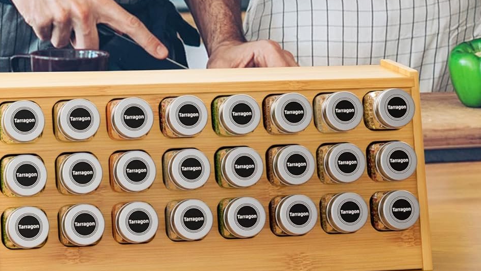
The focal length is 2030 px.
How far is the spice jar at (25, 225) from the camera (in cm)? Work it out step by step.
Edge pixels: (1, 227), (49, 227)
True size ~ 4.4 cm
Size in the image = 49 - 1 = 48 px
Distance from the camera = focal length * true size / size in the image = 2030 * 4.4 / 48 = 186.1 cm
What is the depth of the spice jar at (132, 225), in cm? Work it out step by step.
Edge pixels: (113, 223), (158, 223)
True size ~ 4.2 cm
Size in the image = 158 - 113 = 45 px
Distance from the camera = focal length * true size / size in the image = 2030 * 4.2 / 45 = 189.5 cm
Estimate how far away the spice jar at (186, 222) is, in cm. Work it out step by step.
Edge pixels: (165, 219), (213, 219)
True size ~ 4.5 cm
Size in the image = 213 - 165 = 48 px
Distance from the camera = focal length * true size / size in the image = 2030 * 4.5 / 48 = 190.3 cm
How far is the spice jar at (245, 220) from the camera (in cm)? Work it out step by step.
Edge pixels: (218, 217), (265, 217)
True size ~ 4.5 cm
Size in the image = 265 - 218 = 47 px
Distance from the camera = focal length * true size / size in the image = 2030 * 4.5 / 47 = 194.4 cm
